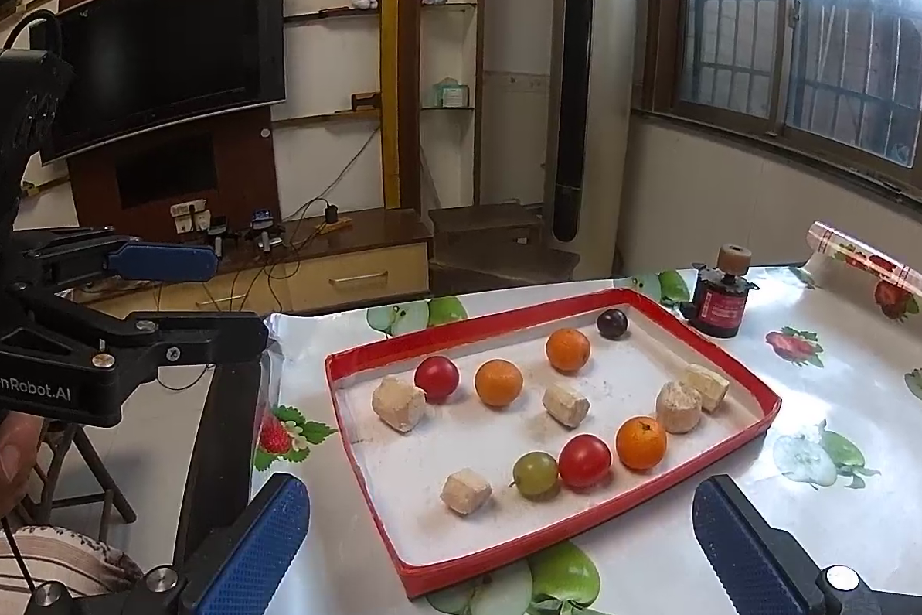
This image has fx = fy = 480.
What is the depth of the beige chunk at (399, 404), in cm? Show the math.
Physical size ≈ 3.7 cm
Endpoints: (375, 390), (421, 417)
Apparent size = √((421 - 375)² + (417 - 390)²) = 53 px
Distance from the camera = focal length × physical size / apparent size = 480 × 3.7 / 53 = 33.5 cm
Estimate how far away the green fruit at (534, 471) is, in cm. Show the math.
Physical size ≈ 2.9 cm
Endpoints: (533, 452), (537, 500)
Apparent size = √((537 - 533)² + (500 - 452)²) = 48 px
Distance from the camera = focal length × physical size / apparent size = 480 × 2.9 / 48 = 29.0 cm
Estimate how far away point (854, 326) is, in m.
0.483
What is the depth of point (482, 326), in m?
0.405
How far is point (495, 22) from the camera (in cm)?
185.6
